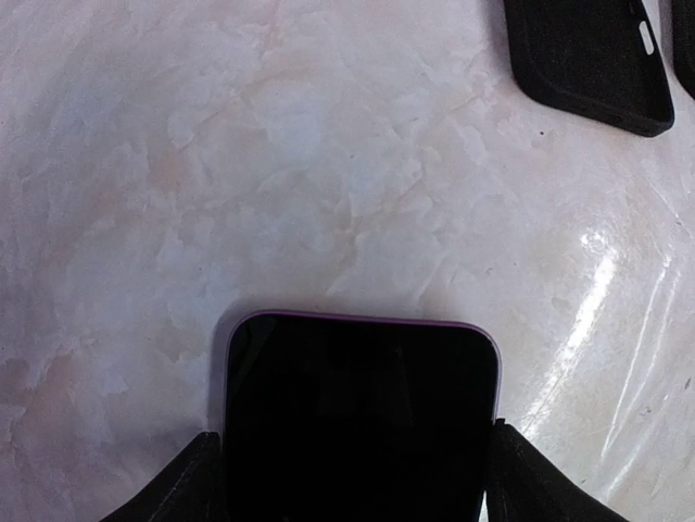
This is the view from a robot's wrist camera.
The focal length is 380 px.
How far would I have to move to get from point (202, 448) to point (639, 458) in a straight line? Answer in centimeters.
About 15.2 cm apart.
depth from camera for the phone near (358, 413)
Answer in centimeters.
Depth: 9.2 cm.
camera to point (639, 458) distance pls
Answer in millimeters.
Roughly 104 mm from the viewpoint.
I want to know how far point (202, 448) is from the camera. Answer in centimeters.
About 8.3 cm.
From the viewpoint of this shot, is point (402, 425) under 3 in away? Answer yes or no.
No
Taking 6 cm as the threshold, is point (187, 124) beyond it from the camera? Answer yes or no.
Yes
